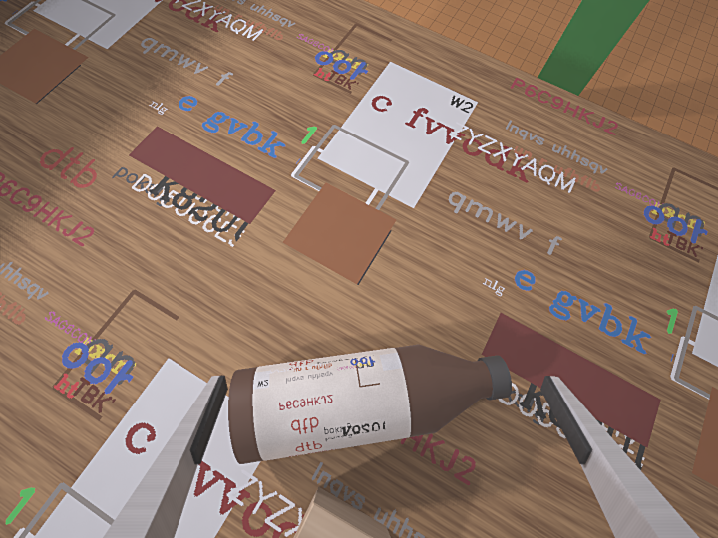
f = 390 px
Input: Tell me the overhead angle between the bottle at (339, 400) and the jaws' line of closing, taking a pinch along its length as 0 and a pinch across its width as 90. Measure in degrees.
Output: 8
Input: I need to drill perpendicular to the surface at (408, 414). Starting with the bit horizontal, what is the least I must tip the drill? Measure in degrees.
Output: 59
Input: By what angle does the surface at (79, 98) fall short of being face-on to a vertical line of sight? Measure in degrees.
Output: 0
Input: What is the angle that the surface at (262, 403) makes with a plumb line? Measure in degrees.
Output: 82
